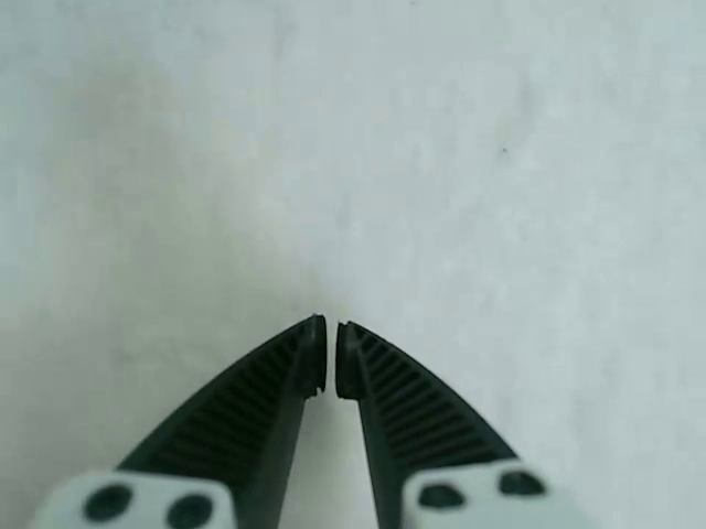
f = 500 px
measured depth of the spot at (x=23, y=510) (inches) ... 5.3
d(the spot at (x=364, y=500), the spot at (x=527, y=504)) (inches) ... 2.8
which farther the spot at (x=321, y=206) vs the spot at (x=527, y=504) ... spot at (x=321, y=206)
the spot at (x=389, y=161) z-depth (inches) ... 5.4
shallower of the spot at (x=451, y=214) and the spot at (x=446, y=436) ... spot at (x=446, y=436)
range the spot at (x=446, y=436) to the spot at (x=451, y=214) (inches) ... 2.5
